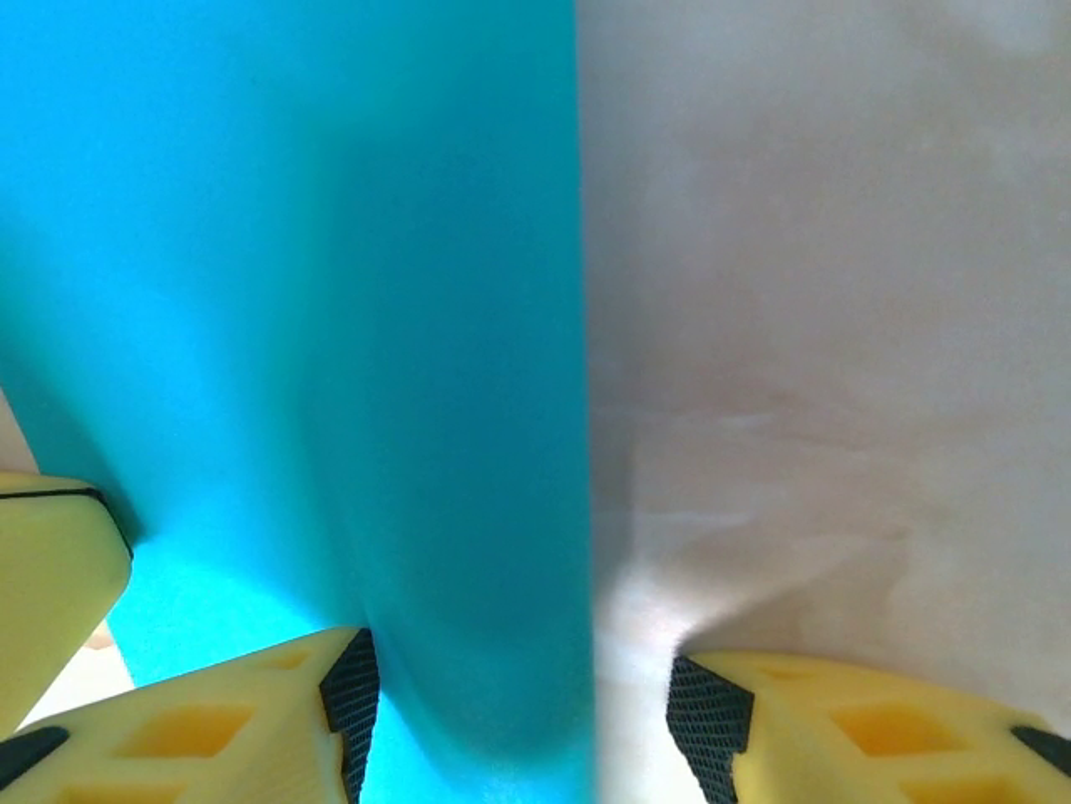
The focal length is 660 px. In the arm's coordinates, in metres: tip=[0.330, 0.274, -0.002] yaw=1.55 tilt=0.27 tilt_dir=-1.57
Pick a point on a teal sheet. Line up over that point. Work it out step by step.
Teal sheet: pixel (292, 322)
Where the gripper would land: (540, 658)
Gap right in the picture: about -0.026 m
Gap up in the picture: about 0.049 m
Picture right, in the arm's axes = (cos(yaw), sin(yaw)) = (cos(1.55), sin(1.55)) = (0.021, 1.000)
Picture up, in the arm's axes = (-sin(yaw), cos(yaw)) = (-1.000, 0.021)
Move = gap right * picture right + gap up * picture up = -0.026 * (0.021, 1.000) + 0.049 * (-1.000, 0.021) = (-0.050, -0.025) m
Goal = tip + move = (0.330, 0.274) + (-0.050, -0.025) = (0.280, 0.249) m
Distance to move = sqrt((-0.050)^2 + (-0.025)^2) = 0.056 m
Lined up before moving (within 0.02 m)? 0.056 >= 0.02, so no
